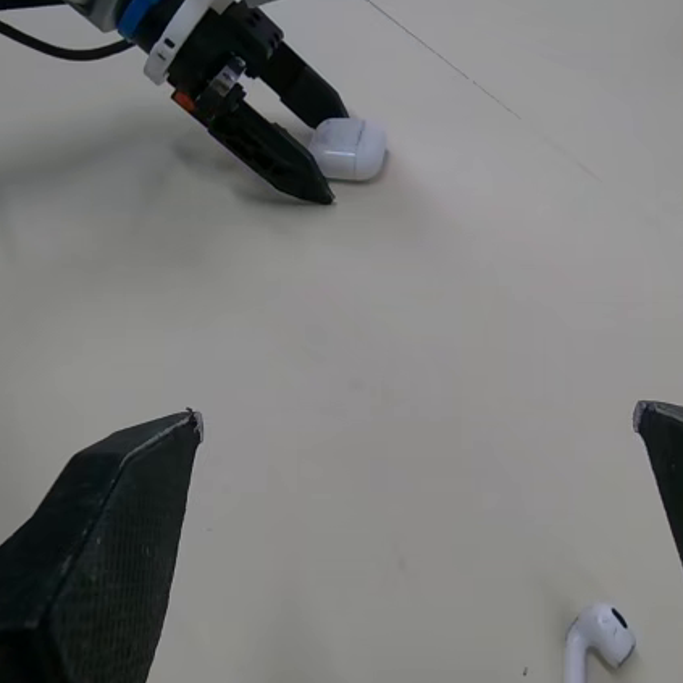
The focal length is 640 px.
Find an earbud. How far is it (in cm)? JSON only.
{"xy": [593, 645], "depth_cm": 18.6}
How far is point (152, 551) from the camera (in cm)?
8.0
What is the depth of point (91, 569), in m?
0.064
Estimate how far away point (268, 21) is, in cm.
32.7
